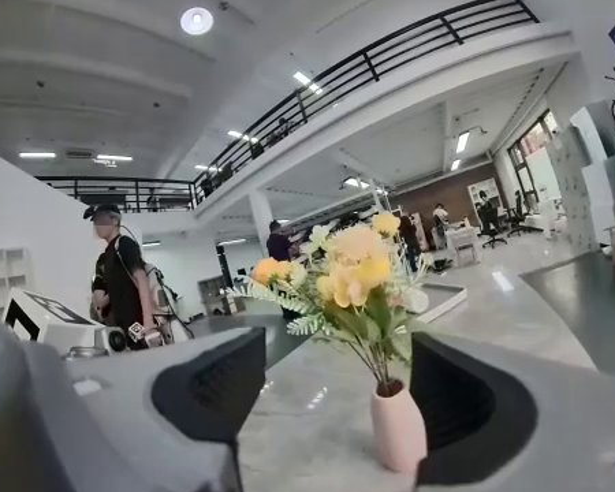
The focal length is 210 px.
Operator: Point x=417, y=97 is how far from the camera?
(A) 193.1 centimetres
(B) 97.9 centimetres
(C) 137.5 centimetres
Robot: (A) 193.1 centimetres
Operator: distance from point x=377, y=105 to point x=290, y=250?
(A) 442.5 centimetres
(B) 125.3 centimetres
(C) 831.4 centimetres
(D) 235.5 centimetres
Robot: (D) 235.5 centimetres
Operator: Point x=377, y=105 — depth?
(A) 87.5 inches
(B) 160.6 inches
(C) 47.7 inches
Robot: (A) 87.5 inches
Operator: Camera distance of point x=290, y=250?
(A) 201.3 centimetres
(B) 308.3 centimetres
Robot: (B) 308.3 centimetres
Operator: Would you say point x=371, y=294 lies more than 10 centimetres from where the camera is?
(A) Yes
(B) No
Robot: (A) Yes
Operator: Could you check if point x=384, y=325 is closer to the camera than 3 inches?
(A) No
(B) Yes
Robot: (A) No
